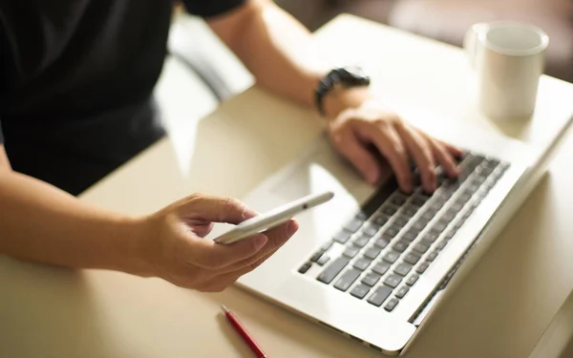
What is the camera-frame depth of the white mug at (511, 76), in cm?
100.9
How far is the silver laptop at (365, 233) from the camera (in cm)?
81.7
